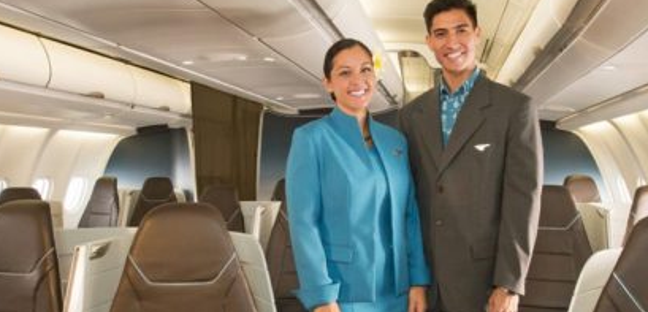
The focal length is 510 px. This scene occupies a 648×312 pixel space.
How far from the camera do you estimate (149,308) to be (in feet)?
6.35

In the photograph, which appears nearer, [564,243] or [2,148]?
[564,243]

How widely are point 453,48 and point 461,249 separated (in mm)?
807

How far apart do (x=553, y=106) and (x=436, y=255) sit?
5.99 metres

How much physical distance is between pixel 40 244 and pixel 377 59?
11.3ft

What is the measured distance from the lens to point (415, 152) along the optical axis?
2.18 m

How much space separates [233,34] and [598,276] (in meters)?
3.09

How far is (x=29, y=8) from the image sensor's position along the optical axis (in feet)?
10.9

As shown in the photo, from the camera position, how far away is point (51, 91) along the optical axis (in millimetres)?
5344

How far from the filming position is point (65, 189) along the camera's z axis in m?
9.92

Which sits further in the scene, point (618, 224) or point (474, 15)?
point (618, 224)

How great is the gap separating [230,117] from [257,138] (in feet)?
4.48

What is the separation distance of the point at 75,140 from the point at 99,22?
6690 mm

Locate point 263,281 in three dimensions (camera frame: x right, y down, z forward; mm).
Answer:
(-231, 501, 2021)

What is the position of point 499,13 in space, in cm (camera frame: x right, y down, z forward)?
(218, -174, 621)

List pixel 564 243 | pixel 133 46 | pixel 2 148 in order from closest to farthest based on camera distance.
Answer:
pixel 564 243
pixel 133 46
pixel 2 148

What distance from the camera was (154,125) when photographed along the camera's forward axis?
10427 millimetres

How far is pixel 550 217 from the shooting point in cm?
307

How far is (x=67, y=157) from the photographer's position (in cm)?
962

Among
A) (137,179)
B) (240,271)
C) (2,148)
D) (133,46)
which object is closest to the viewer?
(240,271)

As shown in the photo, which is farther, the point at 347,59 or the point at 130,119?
the point at 130,119

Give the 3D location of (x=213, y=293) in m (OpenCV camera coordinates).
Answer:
(-0.41, 0.52, 1.92)

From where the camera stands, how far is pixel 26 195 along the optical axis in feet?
18.6
